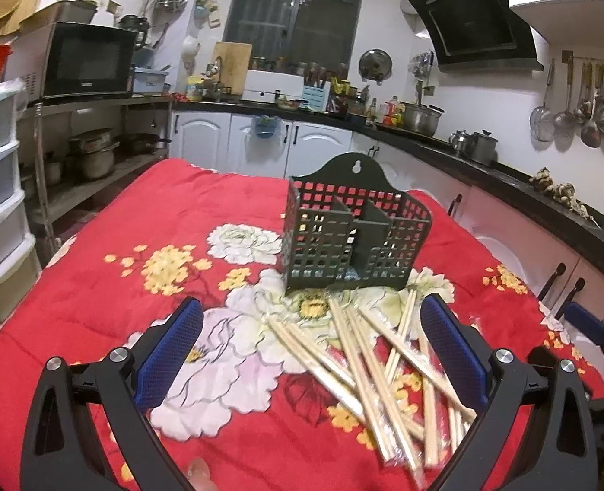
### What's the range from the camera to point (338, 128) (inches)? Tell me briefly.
Depth: 65.0 inches.

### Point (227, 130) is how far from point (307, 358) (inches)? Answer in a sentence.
That's roughly 66.1 inches.

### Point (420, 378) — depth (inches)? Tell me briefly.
8.8 inches, roughly.

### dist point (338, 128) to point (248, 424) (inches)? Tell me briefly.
About 69.7 inches.

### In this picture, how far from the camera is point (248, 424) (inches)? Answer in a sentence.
Point (248, 424) sits about 6.4 inches away.

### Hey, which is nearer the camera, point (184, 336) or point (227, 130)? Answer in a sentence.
Point (184, 336) is closer.

